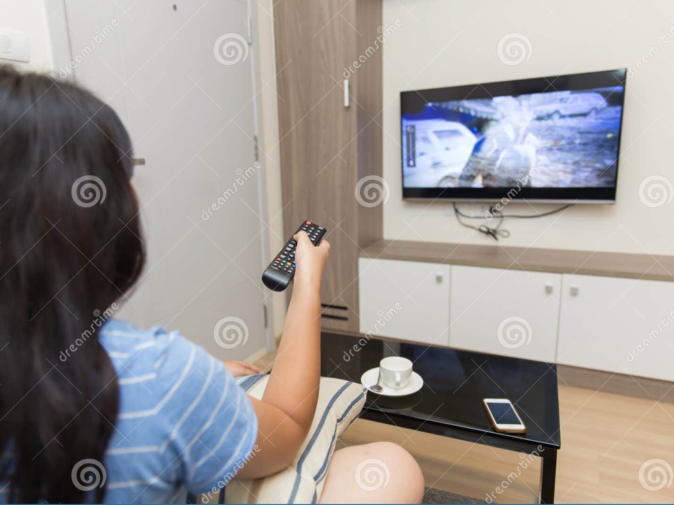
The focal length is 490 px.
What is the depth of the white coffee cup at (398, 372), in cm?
141.4
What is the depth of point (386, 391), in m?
1.439
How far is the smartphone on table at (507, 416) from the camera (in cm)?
126.0
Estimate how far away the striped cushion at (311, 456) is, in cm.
79.9
